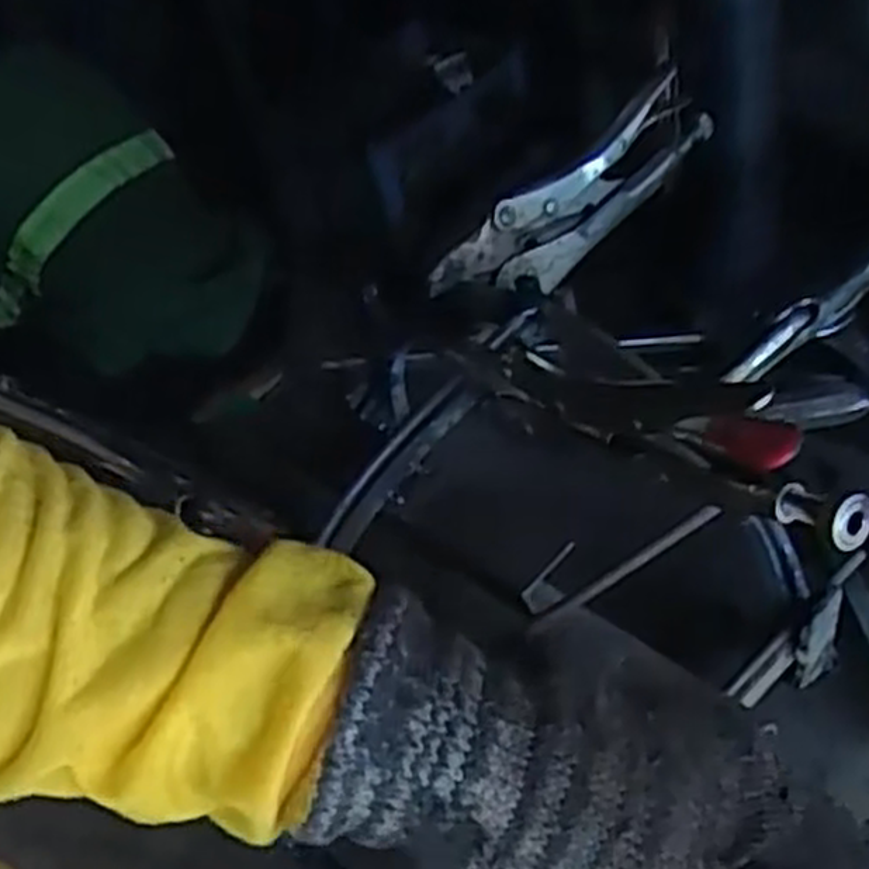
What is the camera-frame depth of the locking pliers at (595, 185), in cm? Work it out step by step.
Edges: (432, 297), (674, 64)
Physical size across the view ≈ 15.0 cm
Size in pixels = √((674 − 432)² + (297 − 64)²) = 336 px
Focal length ≈ 1100 px
Distance from the camera = focal length × physical size / size in pixels = 1100 × 15.0 / 336 = 49.1 cm
